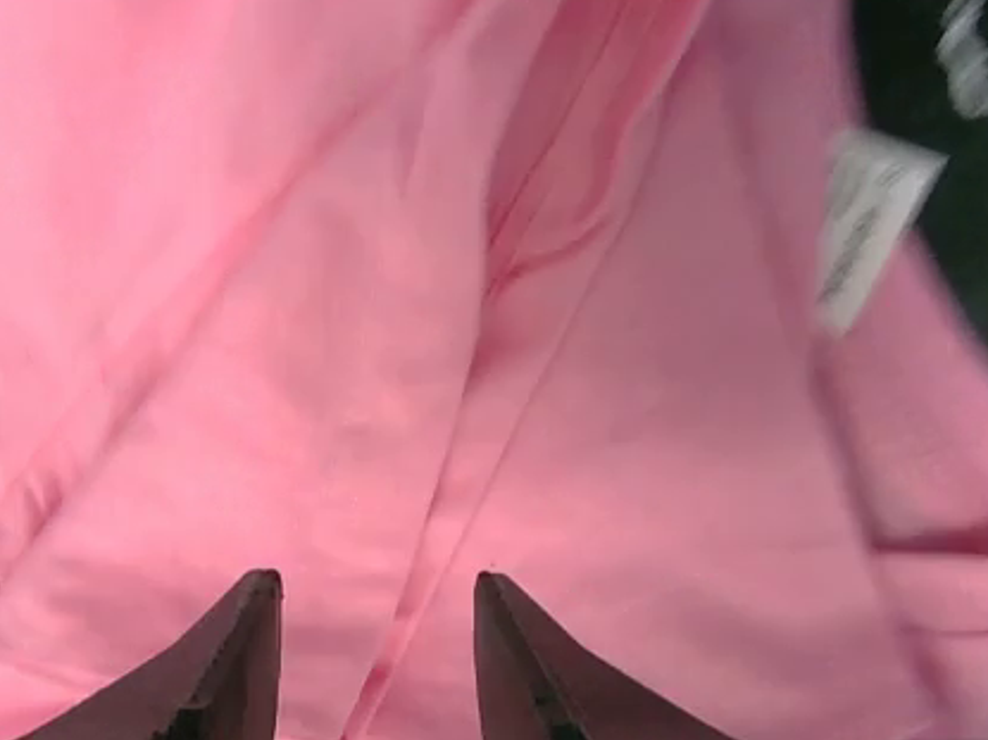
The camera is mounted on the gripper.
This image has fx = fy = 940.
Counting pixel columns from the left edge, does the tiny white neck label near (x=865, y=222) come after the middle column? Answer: yes
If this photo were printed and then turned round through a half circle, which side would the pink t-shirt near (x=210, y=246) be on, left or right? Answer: right
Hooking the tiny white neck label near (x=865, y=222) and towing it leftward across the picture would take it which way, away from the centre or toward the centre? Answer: toward the centre
